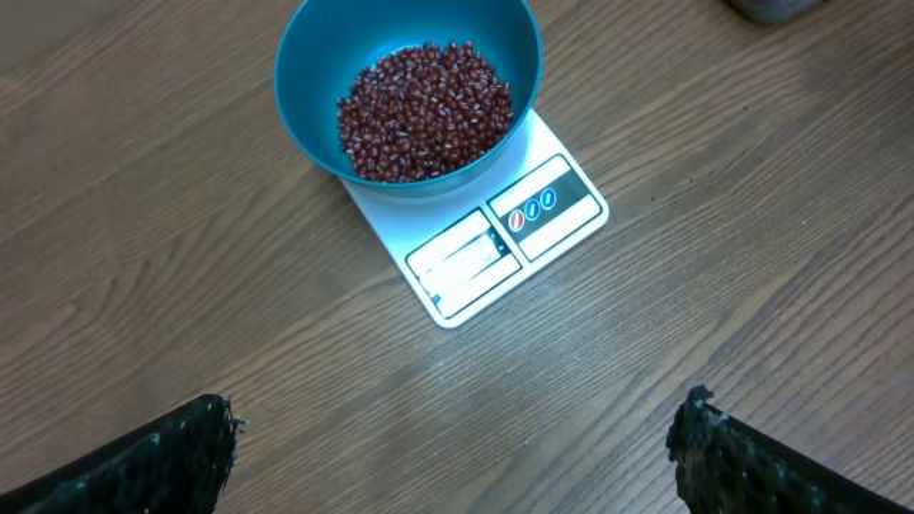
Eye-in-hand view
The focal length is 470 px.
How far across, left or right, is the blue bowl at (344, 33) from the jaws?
It's 83 mm left.
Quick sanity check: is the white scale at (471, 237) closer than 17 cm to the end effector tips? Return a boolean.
False
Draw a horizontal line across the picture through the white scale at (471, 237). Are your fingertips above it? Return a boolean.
False.
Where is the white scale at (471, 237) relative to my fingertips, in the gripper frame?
Move the gripper 10 mm right, 65 mm down and 243 mm forward.
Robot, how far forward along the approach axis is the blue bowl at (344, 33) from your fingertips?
301 mm.
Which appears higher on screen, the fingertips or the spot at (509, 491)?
The fingertips are higher in the picture.
